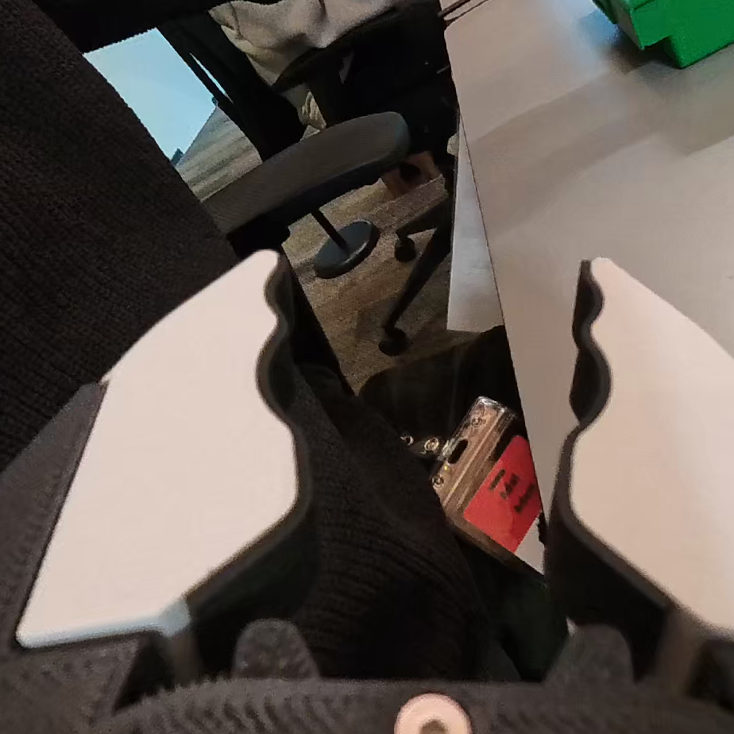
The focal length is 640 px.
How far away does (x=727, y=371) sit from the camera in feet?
0.298

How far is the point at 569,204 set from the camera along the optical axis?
32.9 cm

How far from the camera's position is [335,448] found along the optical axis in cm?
29.6

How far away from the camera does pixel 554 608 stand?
0.239m

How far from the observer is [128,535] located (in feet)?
0.250

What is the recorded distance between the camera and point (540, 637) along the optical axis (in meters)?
0.236

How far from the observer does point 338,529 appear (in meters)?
0.262

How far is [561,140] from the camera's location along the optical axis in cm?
37.6

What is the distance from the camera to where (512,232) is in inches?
13.51
